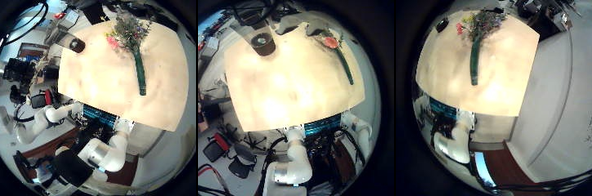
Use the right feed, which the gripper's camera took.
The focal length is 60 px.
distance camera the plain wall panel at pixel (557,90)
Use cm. approximately 42.8 cm
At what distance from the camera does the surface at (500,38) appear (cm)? approximately 26.8 cm
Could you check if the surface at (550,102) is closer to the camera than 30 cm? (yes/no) no
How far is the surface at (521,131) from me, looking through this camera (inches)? approximately 41.3 in
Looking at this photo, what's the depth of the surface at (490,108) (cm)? approximately 40.8 cm
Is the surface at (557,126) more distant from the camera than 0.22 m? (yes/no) yes
